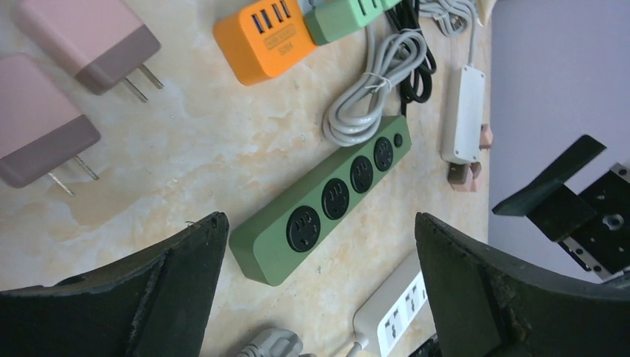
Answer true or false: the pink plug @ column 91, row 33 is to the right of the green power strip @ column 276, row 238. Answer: false
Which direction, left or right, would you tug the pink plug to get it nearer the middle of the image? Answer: right
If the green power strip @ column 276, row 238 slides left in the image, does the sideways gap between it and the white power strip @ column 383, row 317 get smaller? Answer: no
